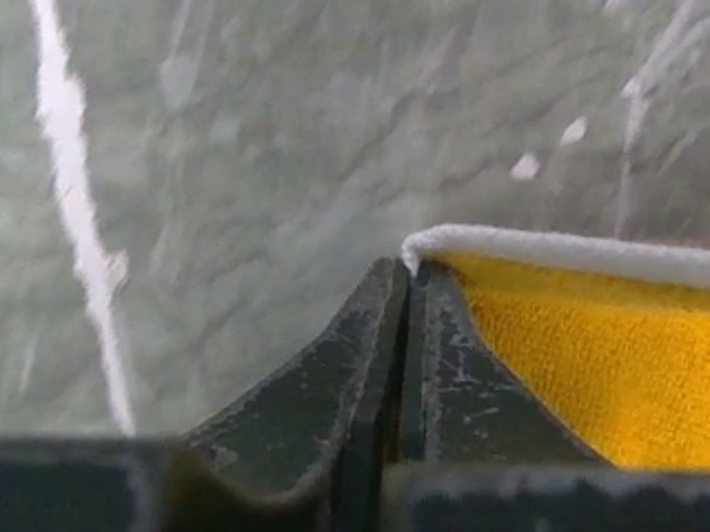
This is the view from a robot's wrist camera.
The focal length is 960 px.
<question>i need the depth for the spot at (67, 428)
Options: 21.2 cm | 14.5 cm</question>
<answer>14.5 cm</answer>
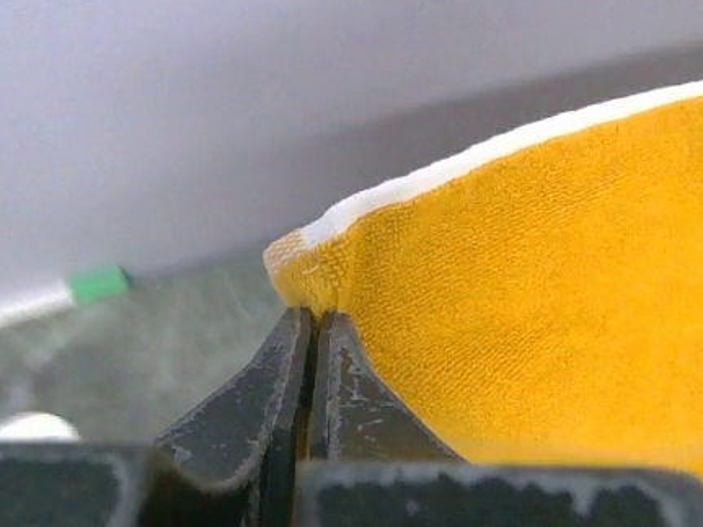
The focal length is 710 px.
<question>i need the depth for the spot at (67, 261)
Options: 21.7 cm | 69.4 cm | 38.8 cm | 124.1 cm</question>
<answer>38.8 cm</answer>
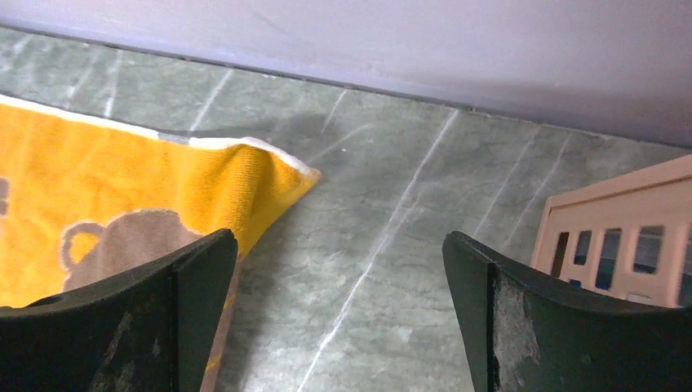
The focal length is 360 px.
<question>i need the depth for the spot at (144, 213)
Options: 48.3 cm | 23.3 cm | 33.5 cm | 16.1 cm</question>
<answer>23.3 cm</answer>
